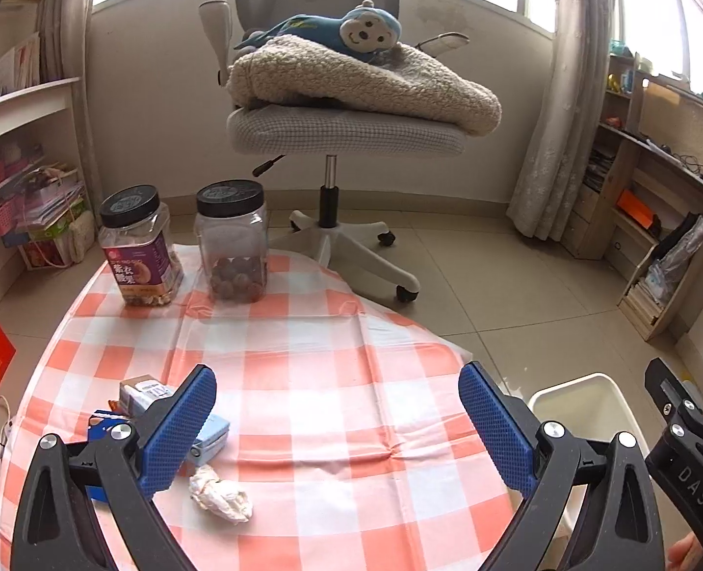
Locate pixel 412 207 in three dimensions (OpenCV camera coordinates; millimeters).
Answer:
(293, -372, 1386)

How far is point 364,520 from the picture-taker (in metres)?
0.219

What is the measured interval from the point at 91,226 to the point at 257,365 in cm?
121.0

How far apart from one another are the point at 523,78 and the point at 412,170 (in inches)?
30.65

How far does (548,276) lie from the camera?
1096 millimetres

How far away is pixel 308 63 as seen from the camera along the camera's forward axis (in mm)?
382

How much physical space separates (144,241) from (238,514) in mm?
344

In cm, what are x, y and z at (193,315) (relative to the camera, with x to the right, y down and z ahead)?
(-22.7, 4.3, 39.2)

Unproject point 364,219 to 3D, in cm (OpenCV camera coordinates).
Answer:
(5.6, -28.6, 128.5)

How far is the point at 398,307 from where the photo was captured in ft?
2.815

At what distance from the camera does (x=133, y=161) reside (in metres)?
0.989

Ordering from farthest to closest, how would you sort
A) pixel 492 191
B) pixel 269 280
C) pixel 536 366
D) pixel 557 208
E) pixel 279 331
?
pixel 492 191
pixel 557 208
pixel 536 366
pixel 269 280
pixel 279 331

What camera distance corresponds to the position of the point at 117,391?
27.7 cm

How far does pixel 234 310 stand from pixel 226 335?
1.81 inches

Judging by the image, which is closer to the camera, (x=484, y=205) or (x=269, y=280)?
(x=269, y=280)

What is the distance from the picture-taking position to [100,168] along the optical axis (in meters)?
0.941

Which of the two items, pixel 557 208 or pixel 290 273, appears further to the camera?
pixel 557 208

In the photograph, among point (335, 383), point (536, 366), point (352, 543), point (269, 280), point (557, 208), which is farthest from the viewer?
point (557, 208)

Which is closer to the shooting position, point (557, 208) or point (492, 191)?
point (557, 208)

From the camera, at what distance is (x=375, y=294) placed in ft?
2.917

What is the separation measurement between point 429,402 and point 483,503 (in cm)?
14.2

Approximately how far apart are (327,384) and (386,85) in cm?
46.9

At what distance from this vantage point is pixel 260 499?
0.224 m
